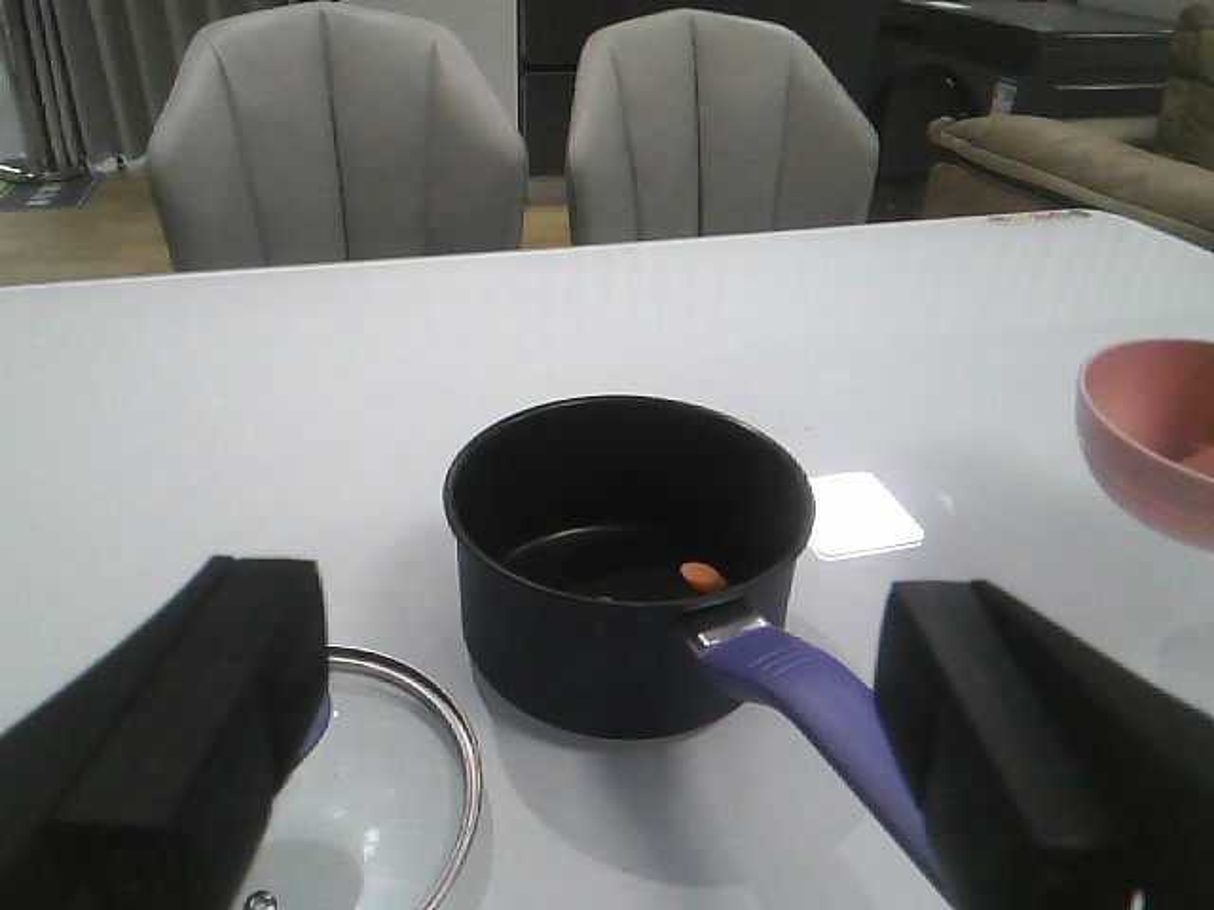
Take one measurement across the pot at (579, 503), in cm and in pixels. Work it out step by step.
True size ≈ 14.3 cm
Edge pixels: (669, 735), (785, 450)
Apparent size = √((785 - 669)² + (735 - 450)²) = 308 px
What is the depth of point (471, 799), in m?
0.377
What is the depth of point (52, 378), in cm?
67.3
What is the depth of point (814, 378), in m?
0.717
